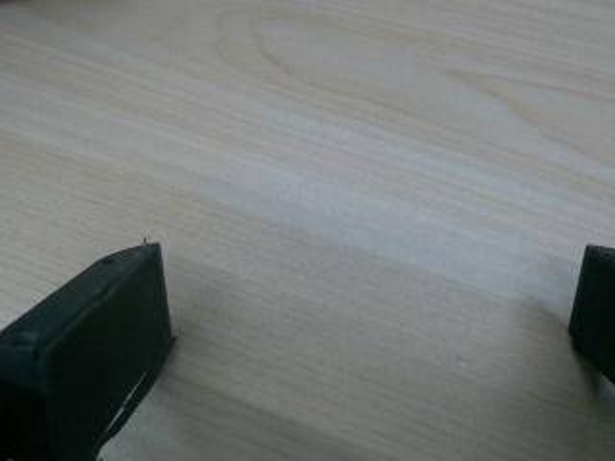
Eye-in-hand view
Question: Verify: the surface at (x=575, y=315) has smaller depth from the camera than the surface at (x=556, y=106).
Answer: Yes

Question: Check: the surface at (x=20, y=45) nearer than 200mm to camera?
Answer: Yes

Question: Am I right that the surface at (x=158, y=183) is closer to the camera than the surface at (x=160, y=72), or not?
Answer: Yes

